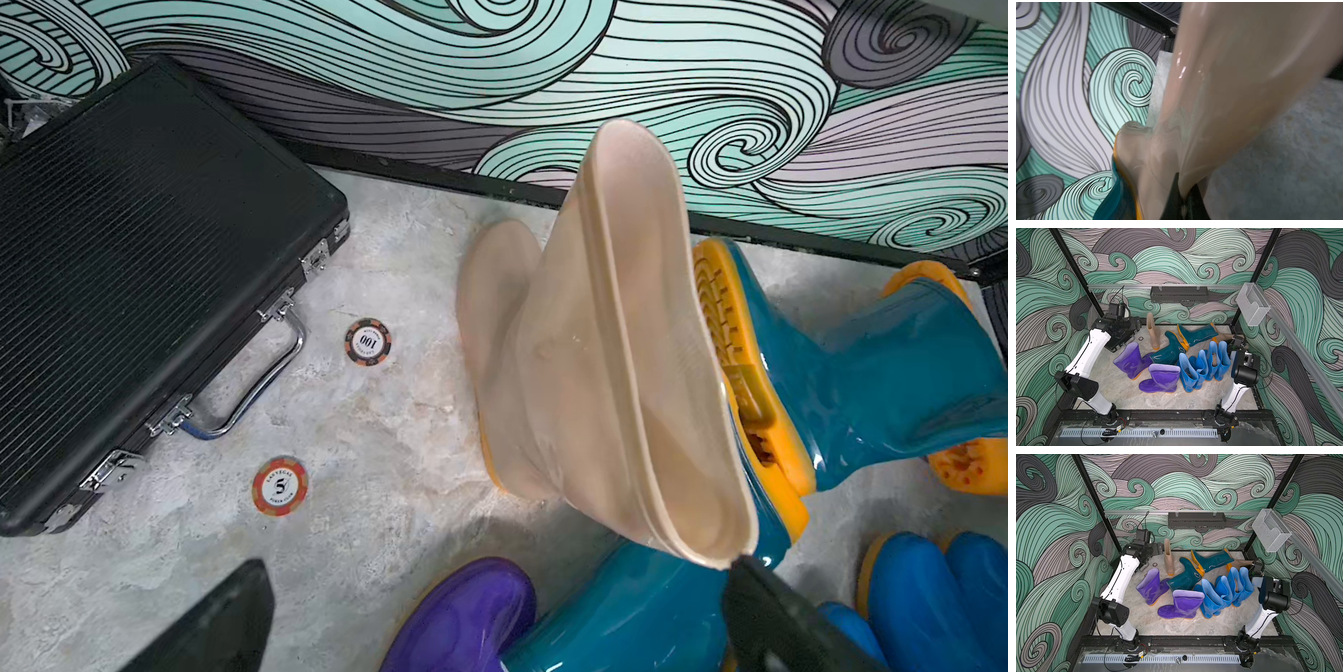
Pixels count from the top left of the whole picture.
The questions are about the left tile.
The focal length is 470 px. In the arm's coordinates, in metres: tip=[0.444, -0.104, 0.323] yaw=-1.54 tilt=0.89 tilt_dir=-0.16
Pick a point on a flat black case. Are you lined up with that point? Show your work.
Flat black case: at (80, 286)
Going straight down, the gripper lands at: (414, 531)
Gap right in the image ≈ -0.245 m
Gap up in the image ≈ 0.152 m
Image right, in the arm's axes = (cos(yaw), sin(yaw)) = (cos(-1.54), sin(-1.54)) = (0.031, -1.000)
Image up, in the arm's axes = (-sin(yaw), cos(yaw)) = (1.000, 0.031)
Move = gap right × image right + gap up × image up = -0.245 × (0.031, -1.000) + 0.152 × (1.000, 0.031) = (0.144, 0.250) m
Target = tip + move = (0.444, -0.104) + (0.144, 0.250) = (0.588, 0.146) m
Distance to move = √(0.144² + 0.250²) = 0.289 m
Lined up (within 0.02 m)? 0.289 ≥ 0.02, so no
